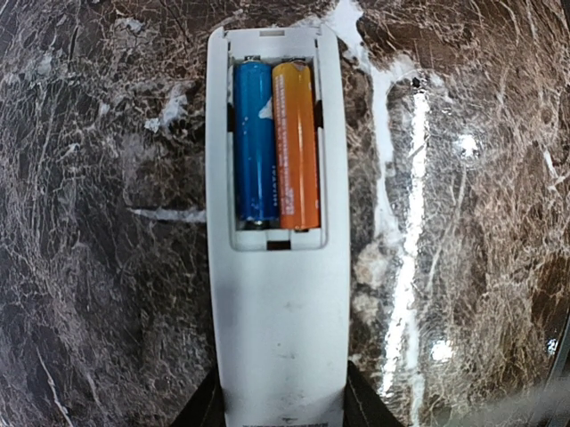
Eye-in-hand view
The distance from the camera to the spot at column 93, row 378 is 106 mm.
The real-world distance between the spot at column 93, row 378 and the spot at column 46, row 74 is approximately 140 mm.
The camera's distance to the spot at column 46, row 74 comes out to 102 mm.
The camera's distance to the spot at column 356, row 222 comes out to 92 mm.
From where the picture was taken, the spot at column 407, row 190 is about 90 mm away.
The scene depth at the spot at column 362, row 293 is 93 mm.
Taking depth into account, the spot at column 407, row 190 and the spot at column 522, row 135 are 54 mm apart.
